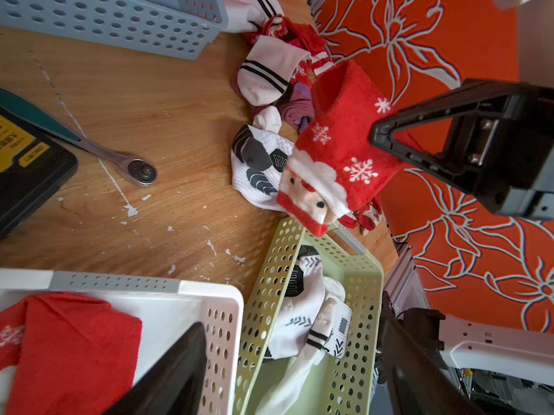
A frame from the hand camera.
- depth reading for the worktop at pixel 179,119: 322 mm
- deeper object, the spot at 191,100 vs the spot at 402,45: the spot at 402,45
- the spot at 326,219 camera depth: 210 mm
